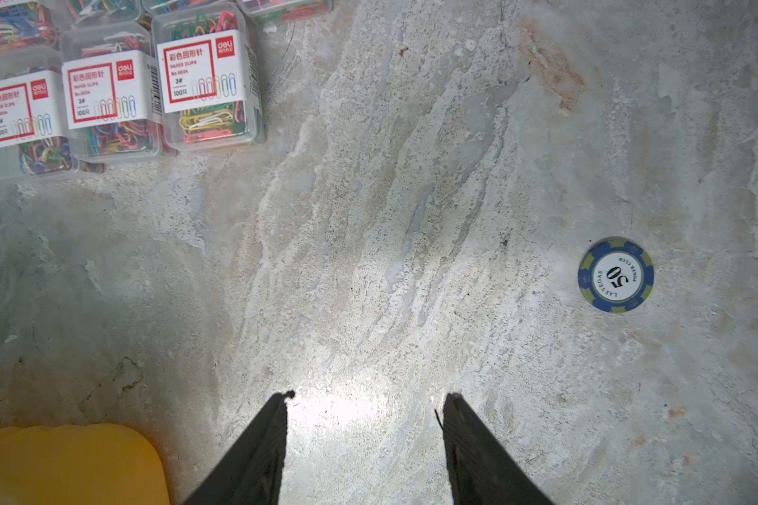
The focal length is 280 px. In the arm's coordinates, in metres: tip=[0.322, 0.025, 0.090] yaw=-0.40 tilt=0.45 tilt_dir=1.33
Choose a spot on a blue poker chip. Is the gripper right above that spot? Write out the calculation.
Blue poker chip: at (616, 270)
Spot straight below the gripper: (372, 331)
Offset right in the image ≈ 0.143 m
Offset up in the image ≈ 0.040 m
Image right, in the arm's axes = (cos(yaw), sin(yaw)) = (cos(-0.40), sin(-0.40)) = (0.921, -0.389)
Image up, in the arm's axes = (-sin(yaw), cos(yaw)) = (0.389, 0.921)
Move = offset right * image right + offset up * image up = 0.143 * (0.921, -0.389) + 0.040 * (0.389, 0.921) = (0.147, -0.019) m
New position = tip + move = (0.322, 0.025) + (0.147, -0.019) = (0.469, 0.006) m
Length of the move = sqrt(0.147^2 + (-0.019)^2) = 0.148 m
Lined up (within 0.02 m)? 0.148 >= 0.02, so no
